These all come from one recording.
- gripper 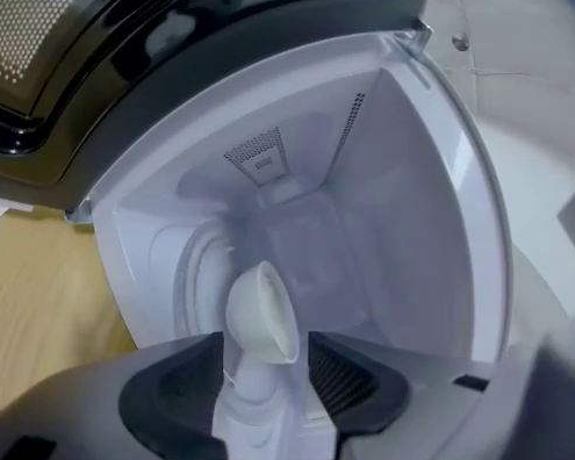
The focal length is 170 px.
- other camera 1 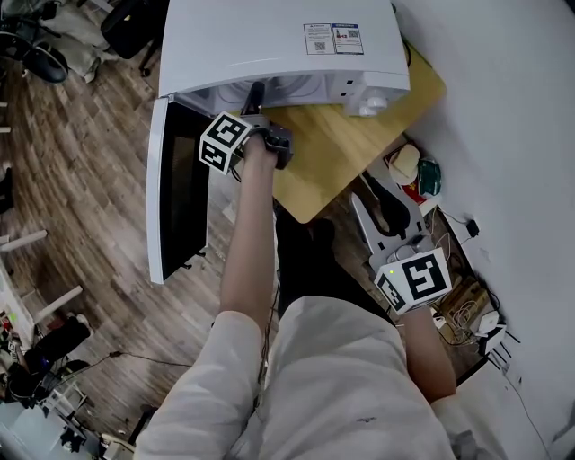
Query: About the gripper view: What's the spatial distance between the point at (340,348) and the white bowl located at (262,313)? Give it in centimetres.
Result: 8.6 centimeters.
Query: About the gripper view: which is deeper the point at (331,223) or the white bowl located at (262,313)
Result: The point at (331,223).
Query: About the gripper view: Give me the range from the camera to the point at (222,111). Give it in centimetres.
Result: 7.6 centimeters.
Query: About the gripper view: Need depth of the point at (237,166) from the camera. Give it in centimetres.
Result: 18.5 centimeters.
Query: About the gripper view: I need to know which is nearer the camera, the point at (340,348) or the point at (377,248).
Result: The point at (340,348).
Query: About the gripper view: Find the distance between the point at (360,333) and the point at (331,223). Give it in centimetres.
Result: 22.5 centimeters.
